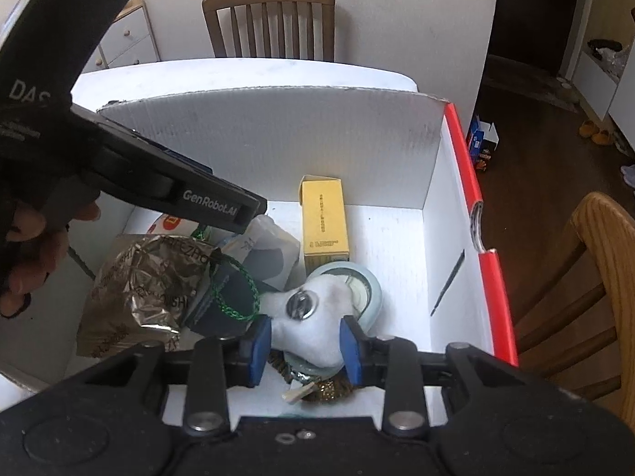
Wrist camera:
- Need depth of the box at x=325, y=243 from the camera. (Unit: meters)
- 0.228 meters
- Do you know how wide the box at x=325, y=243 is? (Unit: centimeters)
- 3.0 centimeters
